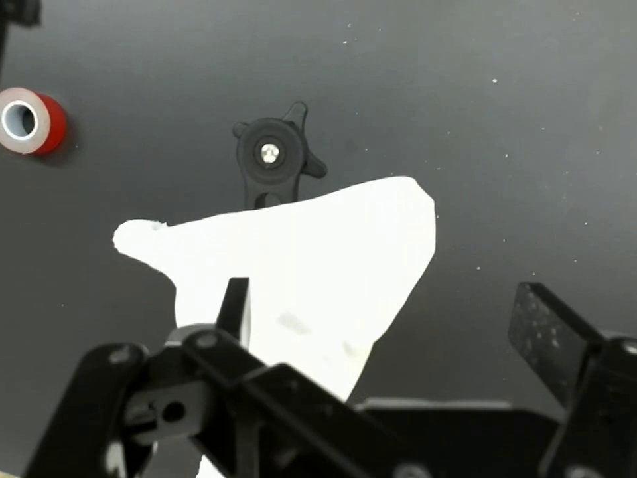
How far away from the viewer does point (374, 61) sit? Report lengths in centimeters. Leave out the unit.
39
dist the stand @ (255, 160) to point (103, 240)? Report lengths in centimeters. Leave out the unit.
16
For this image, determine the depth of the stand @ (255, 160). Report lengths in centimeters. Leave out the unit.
41
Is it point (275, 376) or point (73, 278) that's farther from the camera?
point (73, 278)
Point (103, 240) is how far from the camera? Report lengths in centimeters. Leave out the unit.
43
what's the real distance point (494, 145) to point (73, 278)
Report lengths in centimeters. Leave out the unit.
38
